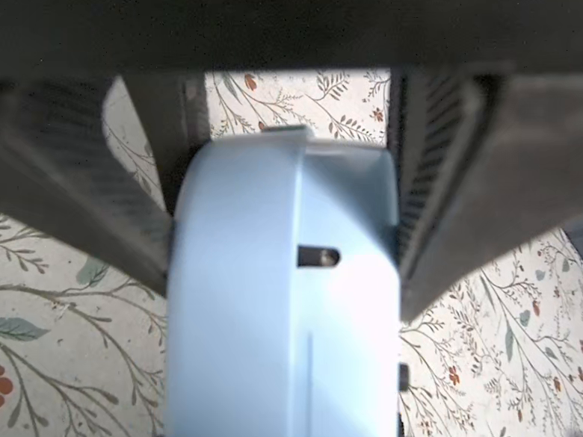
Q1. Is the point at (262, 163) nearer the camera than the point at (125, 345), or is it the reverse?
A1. The point at (262, 163) is closest.

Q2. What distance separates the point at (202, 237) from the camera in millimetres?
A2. 86 mm from the camera.

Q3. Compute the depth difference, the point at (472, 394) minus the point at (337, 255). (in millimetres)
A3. The gap is 349 mm.

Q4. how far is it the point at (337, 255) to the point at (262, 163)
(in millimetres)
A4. approx 20 mm

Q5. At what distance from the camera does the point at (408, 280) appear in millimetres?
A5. The camera is 83 mm from the point at (408, 280).

